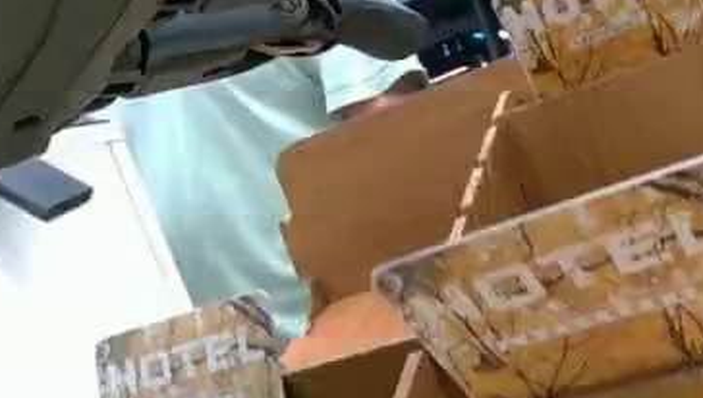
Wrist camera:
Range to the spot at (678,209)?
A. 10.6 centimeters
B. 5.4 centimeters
A
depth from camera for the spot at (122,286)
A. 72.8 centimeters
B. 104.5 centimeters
A
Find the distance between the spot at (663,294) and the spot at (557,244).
1.8 centimeters
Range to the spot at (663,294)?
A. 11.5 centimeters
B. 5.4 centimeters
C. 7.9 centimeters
A
